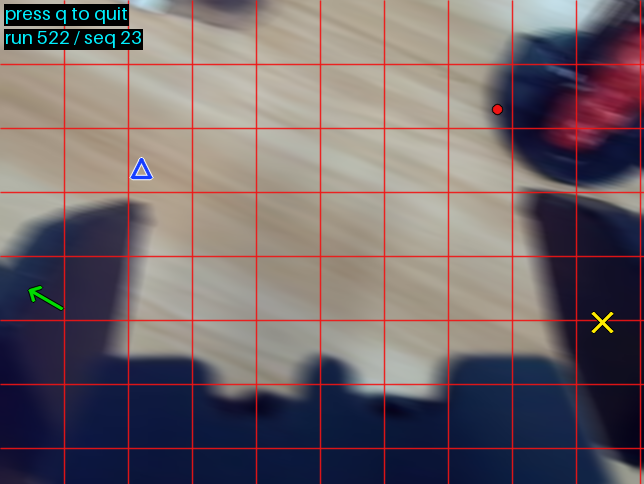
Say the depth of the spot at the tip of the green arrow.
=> About 7.9 cm.
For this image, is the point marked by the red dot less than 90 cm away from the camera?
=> yes
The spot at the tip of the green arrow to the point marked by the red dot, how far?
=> It's about 33.3 cm.
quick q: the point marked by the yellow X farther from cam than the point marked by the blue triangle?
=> no
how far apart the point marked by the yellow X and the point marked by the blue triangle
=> Best guess: 30.2 cm.
